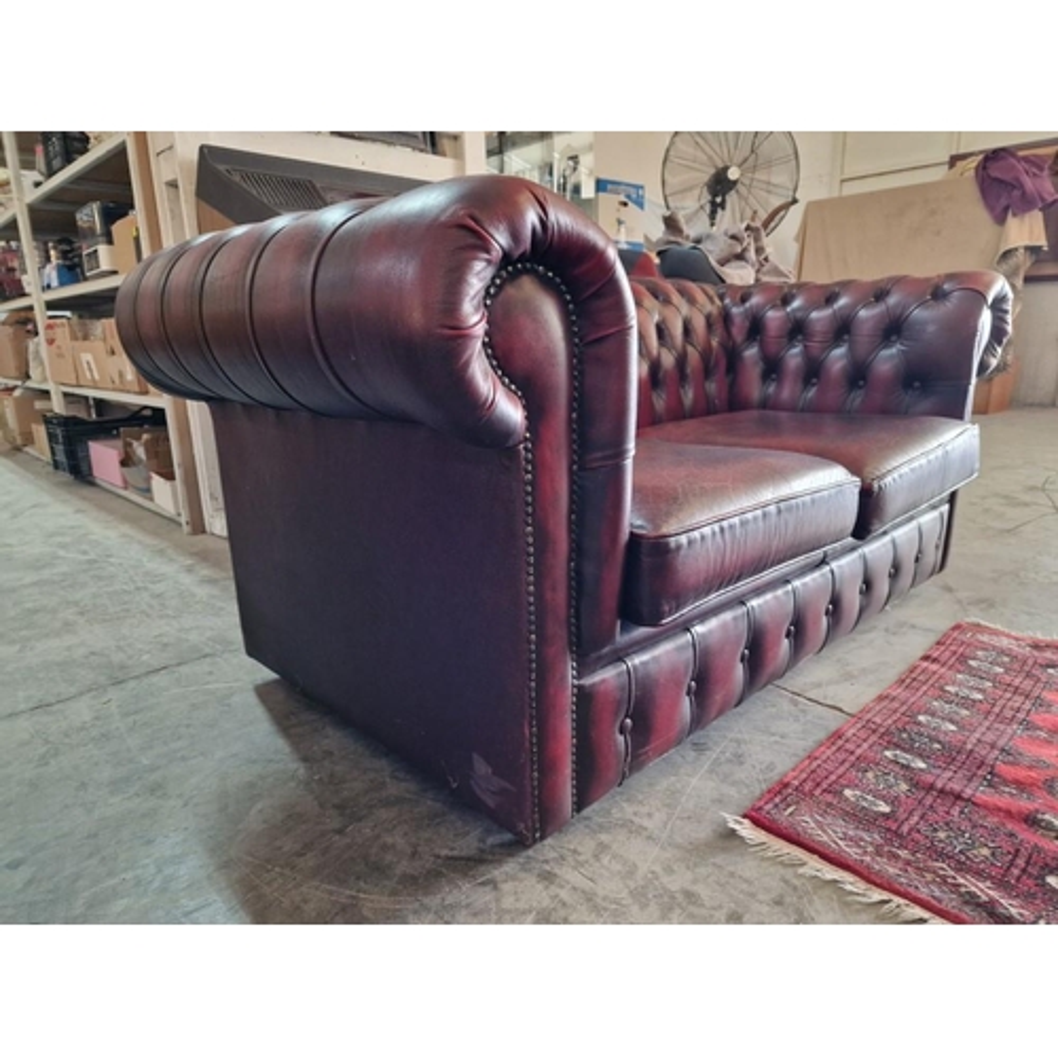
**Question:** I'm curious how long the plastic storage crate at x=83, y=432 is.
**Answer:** around 1.9 feet

